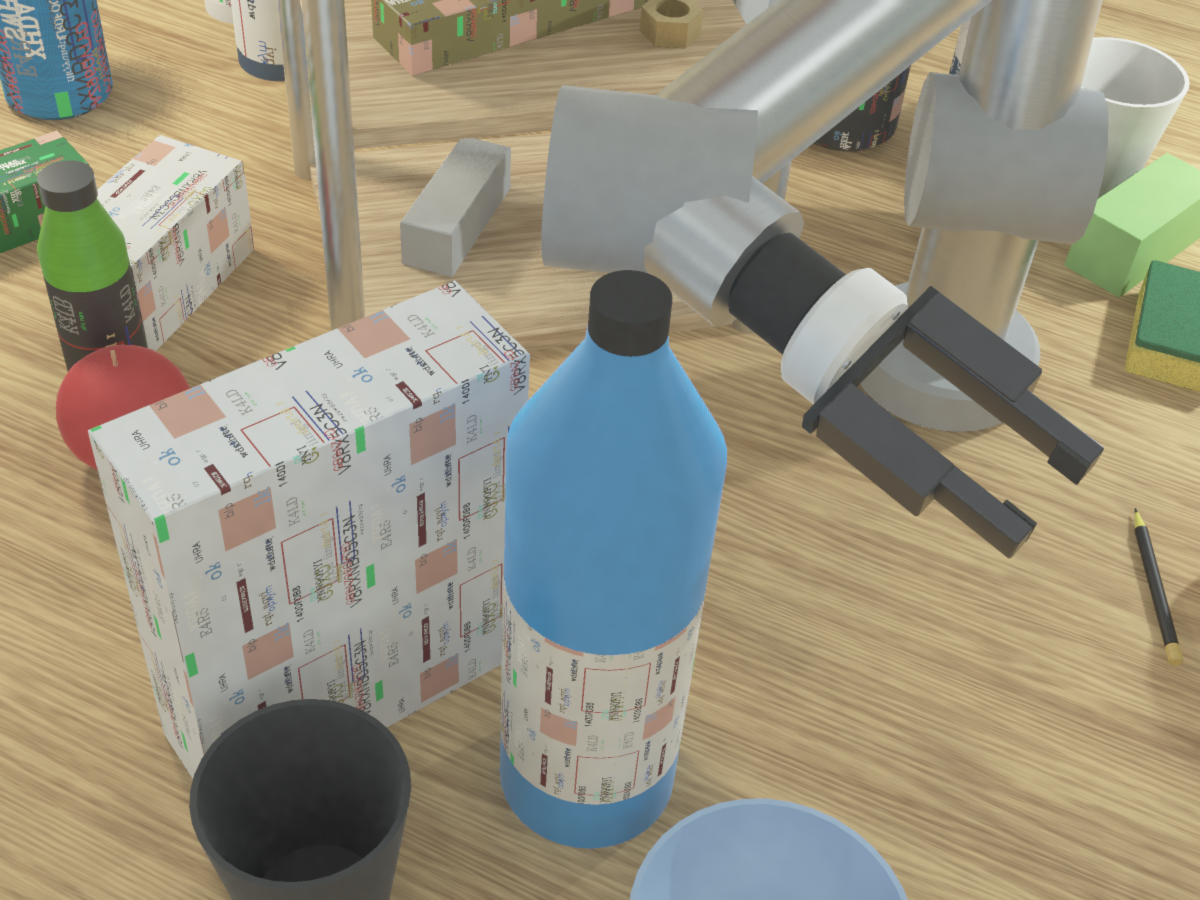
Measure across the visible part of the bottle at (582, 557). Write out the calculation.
True size ≈ 8.4 cm
Opposite edges: (504, 556), (710, 561)
Apparent size = √((710 - 504)² + (561 - 556)²) = 206 px
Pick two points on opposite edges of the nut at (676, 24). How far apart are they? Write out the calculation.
True size ≈ 3.6 cm
Opposite edges: (640, 24), (701, 24)
Apparent size = 701 - 640 = 61 px
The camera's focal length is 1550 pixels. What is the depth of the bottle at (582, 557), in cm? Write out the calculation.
Depth = focal length · true size / apparent size = 1550 · 8.4 / 206 = 63.2 cm
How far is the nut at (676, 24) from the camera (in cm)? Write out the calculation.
Depth = focal length · true size / apparent size = 1550 · 3.6 / 61 = 91.5 cm
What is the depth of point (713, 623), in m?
0.854
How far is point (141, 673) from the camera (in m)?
0.809
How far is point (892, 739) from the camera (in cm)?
80.7
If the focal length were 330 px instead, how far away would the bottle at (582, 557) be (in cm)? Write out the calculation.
Depth = focal length · true size / apparent size = 330 · 8.4 / 206 = 13.5 cm
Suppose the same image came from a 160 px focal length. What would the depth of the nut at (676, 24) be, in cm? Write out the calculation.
Depth = focal length · true size / apparent size = 160 · 3.6 / 61 = 9.4 cm
